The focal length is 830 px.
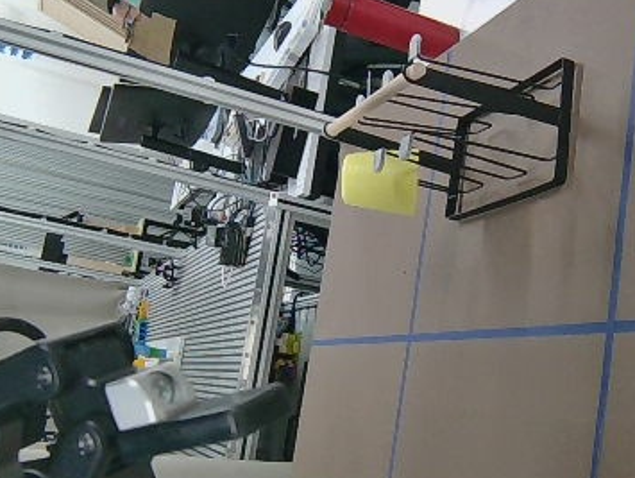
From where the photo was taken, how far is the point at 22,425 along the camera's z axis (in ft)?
0.91

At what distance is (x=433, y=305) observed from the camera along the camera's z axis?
1013 millimetres

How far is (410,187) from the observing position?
35.26 inches

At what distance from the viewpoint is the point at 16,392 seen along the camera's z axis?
0.27 meters

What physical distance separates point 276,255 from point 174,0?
698 mm

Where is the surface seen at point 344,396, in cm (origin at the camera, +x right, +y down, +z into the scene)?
(4.0, 23.8, 123.9)

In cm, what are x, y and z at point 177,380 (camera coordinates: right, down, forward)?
(-4.4, 4.5, 26.4)

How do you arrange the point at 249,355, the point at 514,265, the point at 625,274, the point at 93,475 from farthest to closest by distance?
the point at 249,355
the point at 514,265
the point at 625,274
the point at 93,475

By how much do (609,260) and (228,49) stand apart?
5.713 feet

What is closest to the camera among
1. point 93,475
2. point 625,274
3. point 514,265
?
point 93,475

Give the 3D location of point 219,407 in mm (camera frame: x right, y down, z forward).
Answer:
(-29, 49, 243)

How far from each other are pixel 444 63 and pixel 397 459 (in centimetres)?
53.3

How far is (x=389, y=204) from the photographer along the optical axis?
0.91 meters

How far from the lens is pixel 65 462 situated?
10.27 inches

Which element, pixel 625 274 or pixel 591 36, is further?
pixel 591 36

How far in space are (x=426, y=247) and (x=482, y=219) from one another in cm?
14.1

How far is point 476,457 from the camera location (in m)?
0.84

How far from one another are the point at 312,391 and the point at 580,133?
2.454 ft

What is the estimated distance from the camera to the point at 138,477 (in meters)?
0.28

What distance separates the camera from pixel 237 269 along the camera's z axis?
219.5 cm

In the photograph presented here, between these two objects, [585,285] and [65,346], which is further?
[585,285]

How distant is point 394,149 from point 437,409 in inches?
12.07
